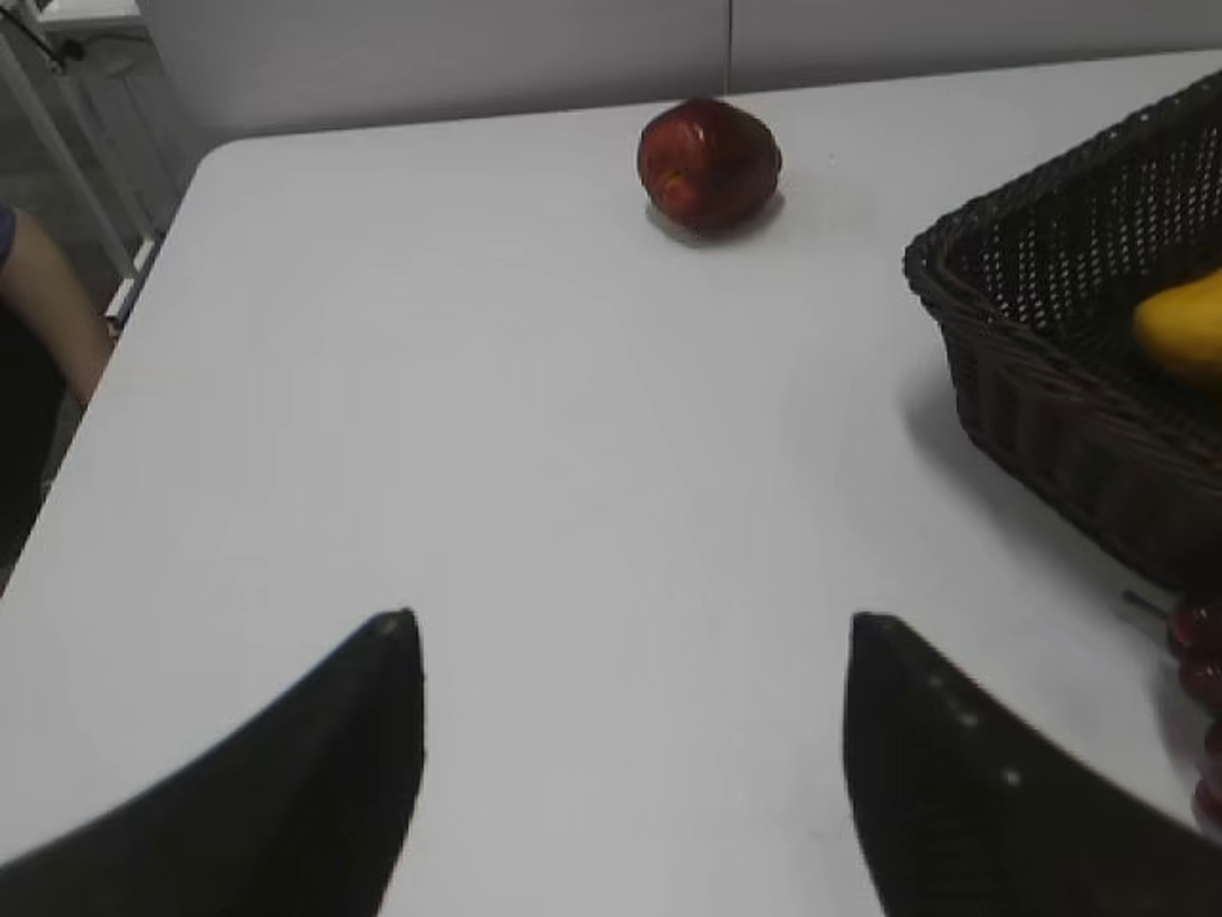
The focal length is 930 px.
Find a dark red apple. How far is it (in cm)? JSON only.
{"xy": [709, 165], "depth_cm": 55.2}
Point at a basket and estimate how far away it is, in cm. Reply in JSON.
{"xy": [1070, 411], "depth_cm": 33.8}
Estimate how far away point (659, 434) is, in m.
0.475
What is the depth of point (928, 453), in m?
0.453
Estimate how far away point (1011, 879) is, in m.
0.074
